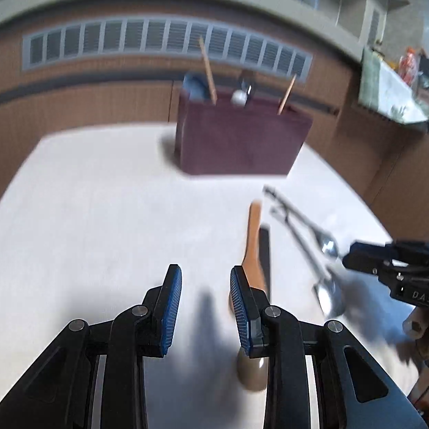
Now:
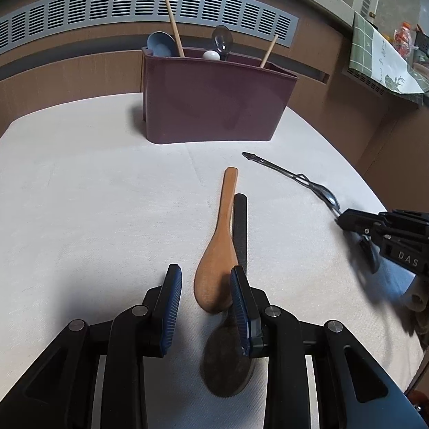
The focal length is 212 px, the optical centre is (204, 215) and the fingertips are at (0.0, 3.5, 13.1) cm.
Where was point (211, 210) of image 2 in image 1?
[239, 241]
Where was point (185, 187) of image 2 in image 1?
[218, 217]
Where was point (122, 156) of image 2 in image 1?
[160, 183]
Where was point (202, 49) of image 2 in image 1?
[230, 91]
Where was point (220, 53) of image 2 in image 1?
[246, 95]
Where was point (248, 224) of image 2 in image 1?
[271, 255]
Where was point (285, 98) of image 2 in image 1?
[302, 137]
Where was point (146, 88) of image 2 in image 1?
[182, 125]
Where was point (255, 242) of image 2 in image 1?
[277, 273]
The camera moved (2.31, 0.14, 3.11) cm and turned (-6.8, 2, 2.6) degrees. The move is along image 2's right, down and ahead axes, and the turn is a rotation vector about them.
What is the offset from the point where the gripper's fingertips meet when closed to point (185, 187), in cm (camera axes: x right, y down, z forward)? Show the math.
Match in image 1: (218, 217)
Lens distortion: small
Without the rotation = (218, 217) rotated by (6.8, -2, -2.6) degrees = (210, 191)
Shift in x = 210 - 185 = 25 px
Pixels from centre = 210 - 204 = 6 px
Depth = (focal length * move right - pixels from centre * move ahead) / shift = (212 * 2.31 - 6 * 3.11) / 25 = (489.72 - 18.66) / 25 = 471.06 / 25 = 18.8 cm
Right of the camera = (x - centre x) * depth / focal length = (185 - 204) * 18.8 / 212 = -1.7 cm
Down from the camera = (y - centre y) * depth / focal length = (187 - 215) * 18.8 / 212 = -2.5 cm
From the fingertips = (right, down, depth) - fingertips = (-1.7, -2.5, 18.8) - (0.0, 3.5, 13.1) = (-1.7, -6.0, 5.7) cm
Between the fingers? no
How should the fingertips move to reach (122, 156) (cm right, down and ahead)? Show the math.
Match in image 1: (160, 183)
Lens distortion: too large to triangulate
Estimated depth ~ 20.9 cm
Right of the camera ~ -8.9 cm
Down from the camera ~ -6.4 cm
From the fingertips = (right, down, depth) - fingertips = (-8.9, -6.4, 20.9) - (0.0, 3.5, 13.1) = (-8.9, -9.9, 7.8) cm
Between the fingers? no
